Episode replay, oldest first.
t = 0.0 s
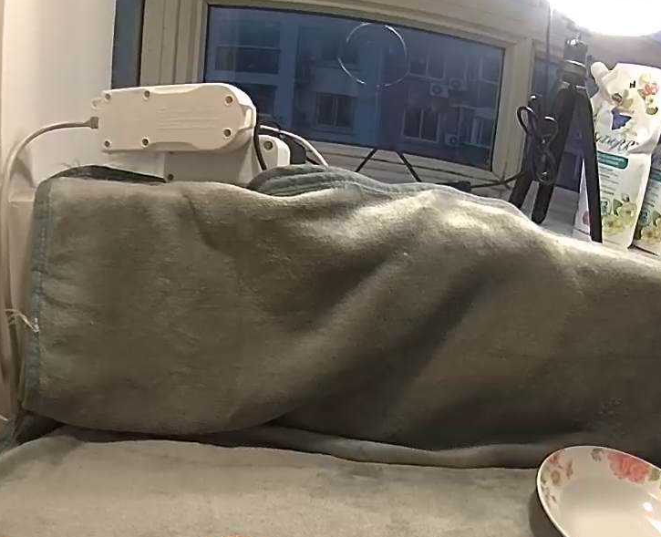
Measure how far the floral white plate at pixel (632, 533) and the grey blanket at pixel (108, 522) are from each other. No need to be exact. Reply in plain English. I get 400 millimeters.
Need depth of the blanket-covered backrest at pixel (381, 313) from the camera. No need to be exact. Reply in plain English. About 400 millimeters.
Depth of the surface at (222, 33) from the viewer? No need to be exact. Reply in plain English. Its depth is about 1099 millimeters.
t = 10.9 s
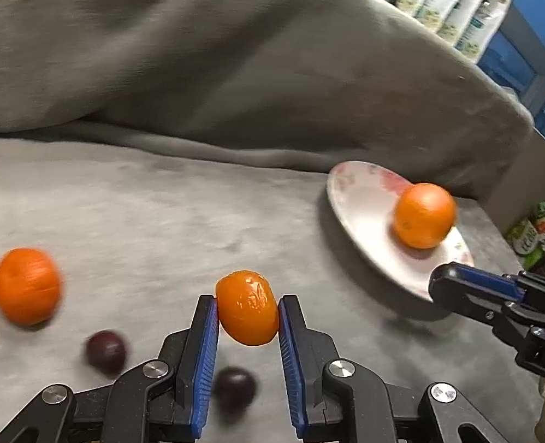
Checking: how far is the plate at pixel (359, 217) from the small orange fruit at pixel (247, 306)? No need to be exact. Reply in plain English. I'd say 219 millimeters.
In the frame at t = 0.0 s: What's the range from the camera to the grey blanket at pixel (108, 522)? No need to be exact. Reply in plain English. 307 millimeters or so.
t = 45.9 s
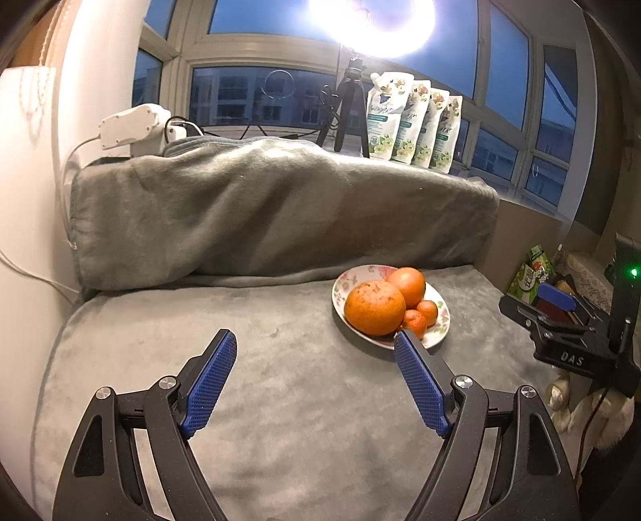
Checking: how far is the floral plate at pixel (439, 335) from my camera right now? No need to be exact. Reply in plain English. Close to 288 millimeters.
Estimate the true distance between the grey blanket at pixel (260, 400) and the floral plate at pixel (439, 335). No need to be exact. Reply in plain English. I get 234 millimeters.
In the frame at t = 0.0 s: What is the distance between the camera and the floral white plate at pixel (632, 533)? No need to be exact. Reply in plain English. 368 millimeters from the camera.
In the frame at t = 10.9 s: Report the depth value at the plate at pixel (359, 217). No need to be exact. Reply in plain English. Depth: 316 millimeters.
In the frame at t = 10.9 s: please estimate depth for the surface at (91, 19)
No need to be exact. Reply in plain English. Its depth is about 176 millimeters.
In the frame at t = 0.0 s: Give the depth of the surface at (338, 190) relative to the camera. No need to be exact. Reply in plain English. 397 millimeters.
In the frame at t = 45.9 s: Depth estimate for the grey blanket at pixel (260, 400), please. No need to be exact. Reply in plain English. Its depth is about 219 millimeters.
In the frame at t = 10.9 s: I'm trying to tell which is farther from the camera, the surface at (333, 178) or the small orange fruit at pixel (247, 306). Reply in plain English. The surface at (333, 178) is further.
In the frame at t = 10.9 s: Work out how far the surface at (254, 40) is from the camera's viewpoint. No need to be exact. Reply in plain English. Estimated at 240 millimeters.
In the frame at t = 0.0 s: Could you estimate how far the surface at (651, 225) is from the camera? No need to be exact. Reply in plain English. 620 millimeters or so.
